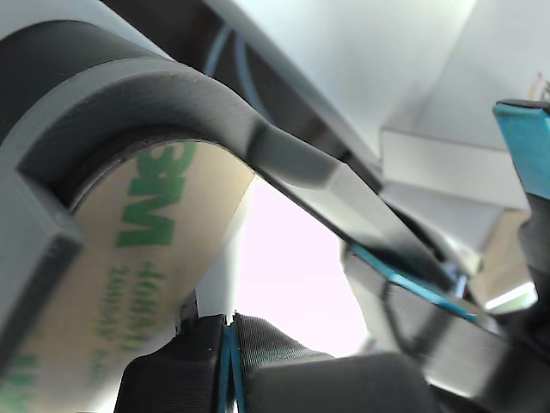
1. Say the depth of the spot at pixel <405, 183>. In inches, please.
approx. 13.2 in
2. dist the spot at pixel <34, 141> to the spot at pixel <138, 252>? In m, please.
approx. 0.029 m
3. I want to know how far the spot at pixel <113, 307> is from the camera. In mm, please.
approx. 106 mm
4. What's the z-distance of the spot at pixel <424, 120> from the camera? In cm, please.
approx. 33.8 cm
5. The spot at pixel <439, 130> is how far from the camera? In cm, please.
approx. 33.1 cm
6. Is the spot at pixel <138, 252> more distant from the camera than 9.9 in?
no
